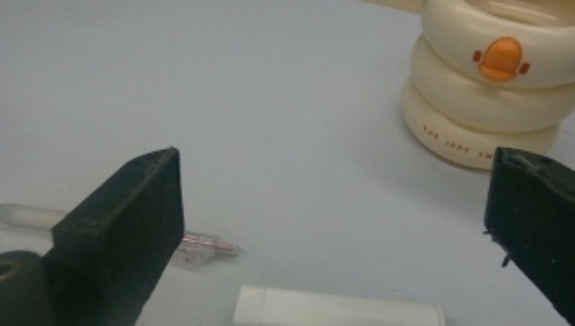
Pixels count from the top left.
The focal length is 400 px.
pixel (339, 90) camera range (inches) = 12.3
pixel (541, 170) z distance from camera (inches) = 3.1
camera range to pixel (4, 179) (inches) = 9.8
sensor-to-pixel (379, 212) distance (inches) = 9.1
pixel (348, 166) range from camera (inches) = 10.1
